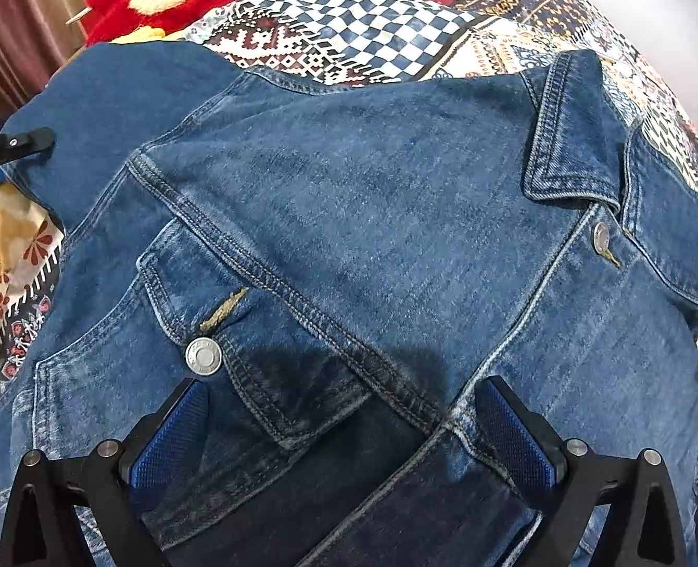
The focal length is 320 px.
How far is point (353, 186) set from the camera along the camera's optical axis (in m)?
0.150

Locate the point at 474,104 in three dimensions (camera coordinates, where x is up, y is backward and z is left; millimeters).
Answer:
(102, -152, -72)

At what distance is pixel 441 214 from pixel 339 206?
47 mm

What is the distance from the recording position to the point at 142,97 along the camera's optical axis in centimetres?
17.0

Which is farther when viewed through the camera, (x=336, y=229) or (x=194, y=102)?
(x=194, y=102)

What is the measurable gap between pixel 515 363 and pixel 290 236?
0.113 metres

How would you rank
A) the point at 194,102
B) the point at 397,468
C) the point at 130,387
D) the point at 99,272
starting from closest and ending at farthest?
1. the point at 397,468
2. the point at 130,387
3. the point at 99,272
4. the point at 194,102

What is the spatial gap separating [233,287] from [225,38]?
243 mm

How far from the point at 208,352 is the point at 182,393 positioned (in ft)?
0.097

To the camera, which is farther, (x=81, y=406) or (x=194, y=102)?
(x=194, y=102)

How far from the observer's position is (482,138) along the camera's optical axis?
149 millimetres

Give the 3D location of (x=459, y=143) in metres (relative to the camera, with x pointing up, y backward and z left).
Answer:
(0.073, -0.150, -0.058)

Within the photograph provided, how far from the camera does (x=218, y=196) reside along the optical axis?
0.156 metres

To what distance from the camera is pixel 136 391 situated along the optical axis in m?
0.118

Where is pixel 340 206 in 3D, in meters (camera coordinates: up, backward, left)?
(0.036, -0.146, 0.004)

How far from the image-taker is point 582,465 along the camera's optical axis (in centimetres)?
5.5

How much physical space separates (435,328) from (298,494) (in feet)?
0.265

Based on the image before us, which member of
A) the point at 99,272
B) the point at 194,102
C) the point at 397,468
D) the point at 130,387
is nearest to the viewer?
the point at 397,468

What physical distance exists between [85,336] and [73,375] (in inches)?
0.96

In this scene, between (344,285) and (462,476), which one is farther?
(344,285)

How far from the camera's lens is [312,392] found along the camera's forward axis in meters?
0.111

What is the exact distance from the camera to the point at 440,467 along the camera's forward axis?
0.099 meters

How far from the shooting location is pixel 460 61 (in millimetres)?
203
